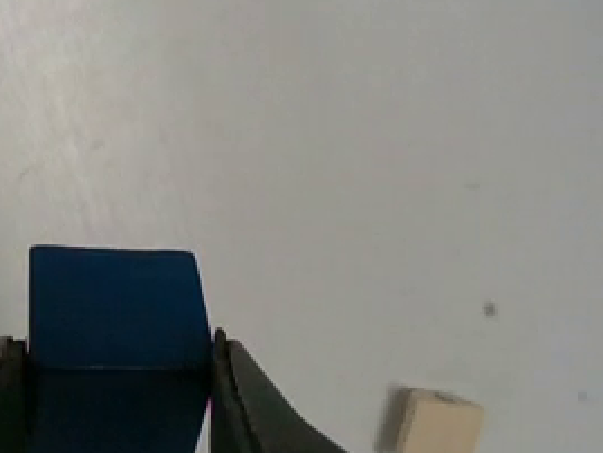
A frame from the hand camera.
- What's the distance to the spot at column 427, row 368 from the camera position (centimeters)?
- 38.4 cm
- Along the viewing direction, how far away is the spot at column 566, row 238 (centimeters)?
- 40.3 cm
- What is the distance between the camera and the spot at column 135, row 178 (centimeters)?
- 31.1 cm
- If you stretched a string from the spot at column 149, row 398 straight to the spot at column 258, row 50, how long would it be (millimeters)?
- 204 mm
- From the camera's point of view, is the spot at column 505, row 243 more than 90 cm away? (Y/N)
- N
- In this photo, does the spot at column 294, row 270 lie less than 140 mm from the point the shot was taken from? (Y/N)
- N
